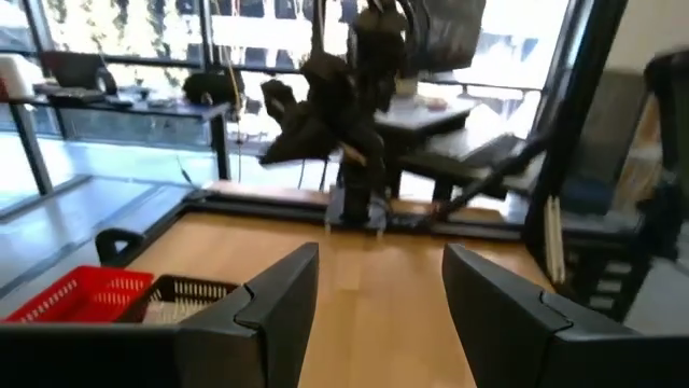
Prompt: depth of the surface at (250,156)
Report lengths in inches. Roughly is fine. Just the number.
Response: 127

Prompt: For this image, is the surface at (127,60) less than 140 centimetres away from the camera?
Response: Nope

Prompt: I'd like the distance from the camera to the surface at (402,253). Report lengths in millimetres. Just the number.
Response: 659

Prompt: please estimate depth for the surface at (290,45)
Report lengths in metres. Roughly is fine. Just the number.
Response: 3.05

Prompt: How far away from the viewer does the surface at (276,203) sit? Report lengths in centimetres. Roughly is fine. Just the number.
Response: 78

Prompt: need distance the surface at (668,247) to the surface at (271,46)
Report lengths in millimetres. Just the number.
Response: 3071

